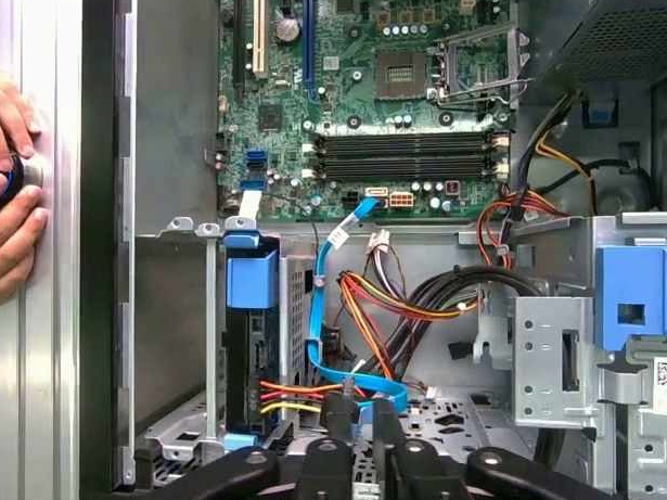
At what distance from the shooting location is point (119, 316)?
22.4 centimetres

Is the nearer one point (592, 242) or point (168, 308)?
point (592, 242)

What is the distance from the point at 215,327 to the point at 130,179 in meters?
0.090

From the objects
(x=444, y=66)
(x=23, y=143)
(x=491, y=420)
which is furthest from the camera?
(x=23, y=143)

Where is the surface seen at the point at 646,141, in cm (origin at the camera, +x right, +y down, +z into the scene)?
(24.6, -8.5, 33.1)

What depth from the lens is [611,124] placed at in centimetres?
33.7

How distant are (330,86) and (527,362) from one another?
0.878 feet

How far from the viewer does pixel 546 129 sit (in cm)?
31.8

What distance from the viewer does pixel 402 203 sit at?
1.132ft

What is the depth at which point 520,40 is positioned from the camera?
1.029ft

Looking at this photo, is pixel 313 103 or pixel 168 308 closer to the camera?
pixel 168 308

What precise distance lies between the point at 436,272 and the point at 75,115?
0.377 m

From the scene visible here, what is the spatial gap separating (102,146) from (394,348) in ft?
0.717

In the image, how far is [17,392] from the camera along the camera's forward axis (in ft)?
1.392

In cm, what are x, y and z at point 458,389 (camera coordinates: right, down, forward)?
(10.5, 11.8, 35.9)

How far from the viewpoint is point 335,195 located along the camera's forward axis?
0.361m

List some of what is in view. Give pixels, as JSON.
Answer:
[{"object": "thin blue cable", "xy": [317, 313]}]

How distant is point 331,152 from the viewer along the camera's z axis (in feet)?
1.167
